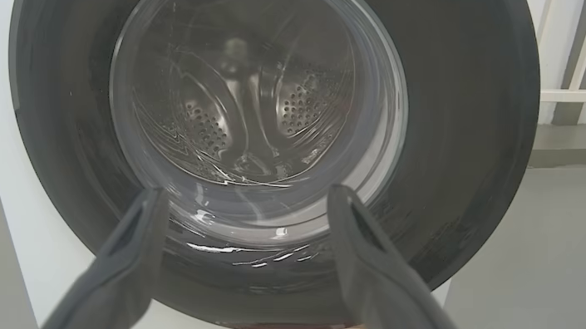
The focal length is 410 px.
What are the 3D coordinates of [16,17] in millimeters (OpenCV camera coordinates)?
(-251, -134, 334)

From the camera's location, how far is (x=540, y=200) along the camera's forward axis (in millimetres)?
1203

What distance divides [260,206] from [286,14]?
0.23 meters

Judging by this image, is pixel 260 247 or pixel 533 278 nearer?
pixel 260 247

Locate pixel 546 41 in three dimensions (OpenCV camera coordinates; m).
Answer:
(0.836, -0.407, 1.395)

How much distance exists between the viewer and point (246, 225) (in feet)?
1.61

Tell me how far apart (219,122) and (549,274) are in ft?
2.66

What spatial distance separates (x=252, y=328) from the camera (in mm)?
488

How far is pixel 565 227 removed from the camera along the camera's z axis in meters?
1.08

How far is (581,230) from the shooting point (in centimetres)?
107.2

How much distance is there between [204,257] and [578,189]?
121.8 centimetres

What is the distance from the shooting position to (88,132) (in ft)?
1.34

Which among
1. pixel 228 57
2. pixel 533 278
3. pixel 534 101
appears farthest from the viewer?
pixel 533 278

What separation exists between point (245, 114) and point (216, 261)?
0.17 meters

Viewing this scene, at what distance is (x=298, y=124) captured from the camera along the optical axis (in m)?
0.47

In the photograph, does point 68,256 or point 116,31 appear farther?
point 68,256

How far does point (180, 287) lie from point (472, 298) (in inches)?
23.93

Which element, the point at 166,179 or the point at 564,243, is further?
the point at 564,243

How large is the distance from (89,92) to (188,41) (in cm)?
11.5

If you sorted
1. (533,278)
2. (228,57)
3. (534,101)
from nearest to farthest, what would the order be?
(534,101) → (228,57) → (533,278)

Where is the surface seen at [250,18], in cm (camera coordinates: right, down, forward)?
(-4.2, -14.8, 40.1)

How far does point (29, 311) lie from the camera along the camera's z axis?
2.309 feet

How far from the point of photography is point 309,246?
0.48 metres
